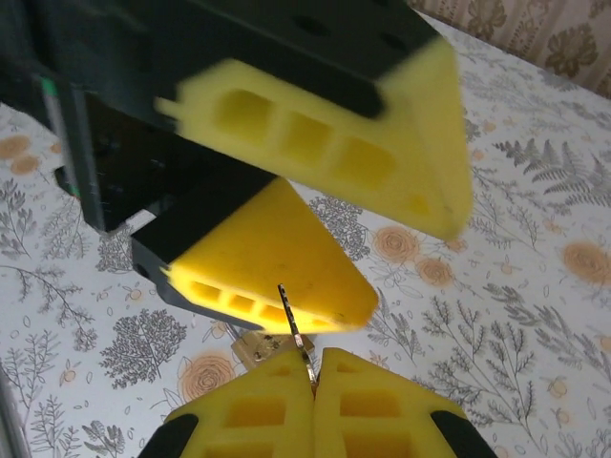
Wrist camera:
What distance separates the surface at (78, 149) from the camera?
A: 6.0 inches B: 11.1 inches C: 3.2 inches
C
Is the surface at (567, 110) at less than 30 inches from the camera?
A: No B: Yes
B
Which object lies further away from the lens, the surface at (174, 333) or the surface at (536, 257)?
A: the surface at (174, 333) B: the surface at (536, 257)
B
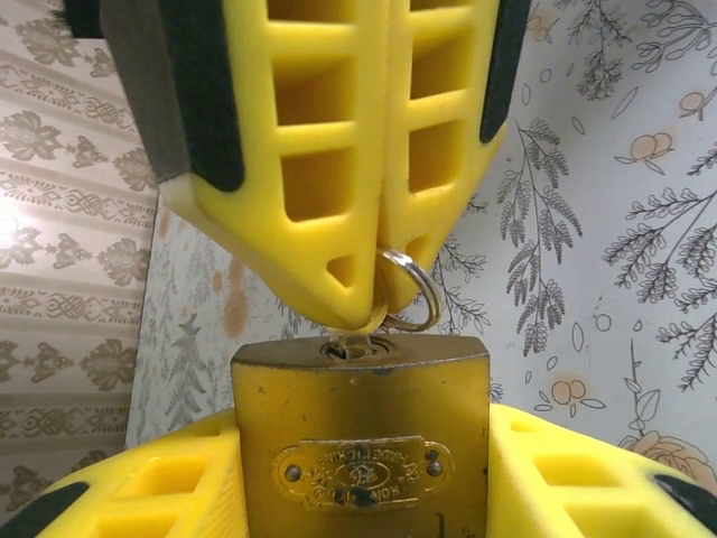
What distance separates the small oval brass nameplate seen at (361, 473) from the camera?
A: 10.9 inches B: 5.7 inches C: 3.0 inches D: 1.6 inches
C
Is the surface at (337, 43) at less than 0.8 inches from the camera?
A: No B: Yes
A
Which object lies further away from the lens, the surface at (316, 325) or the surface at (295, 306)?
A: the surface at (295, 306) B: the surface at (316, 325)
B
